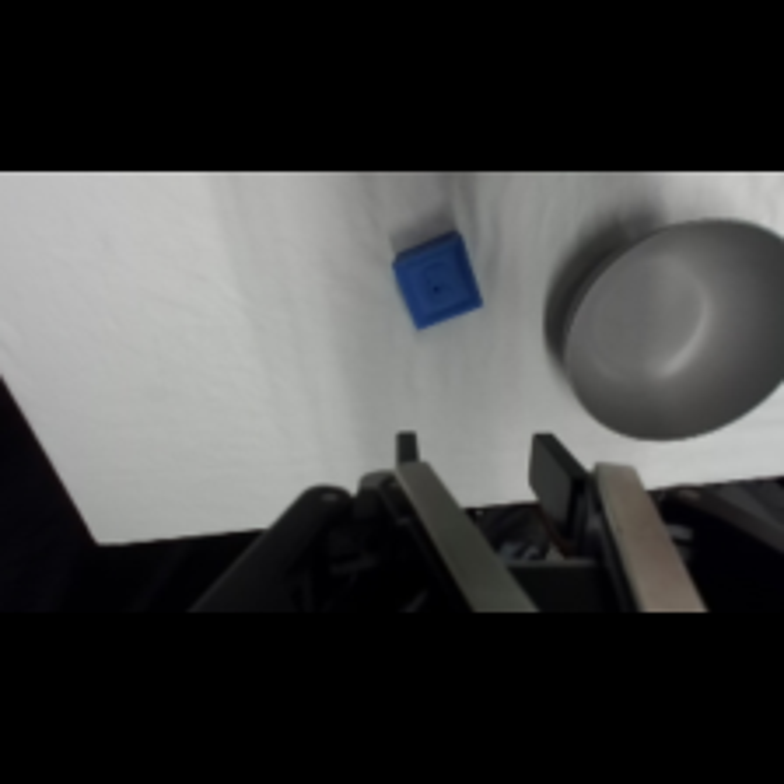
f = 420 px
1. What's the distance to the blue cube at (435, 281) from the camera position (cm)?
The camera is 32.6 centimetres from the blue cube at (435, 281).
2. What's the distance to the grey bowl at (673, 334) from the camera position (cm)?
The camera is 37.8 centimetres from the grey bowl at (673, 334).
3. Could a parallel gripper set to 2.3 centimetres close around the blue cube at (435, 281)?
no
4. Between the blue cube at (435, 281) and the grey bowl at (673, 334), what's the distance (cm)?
About 22.7 centimetres apart.
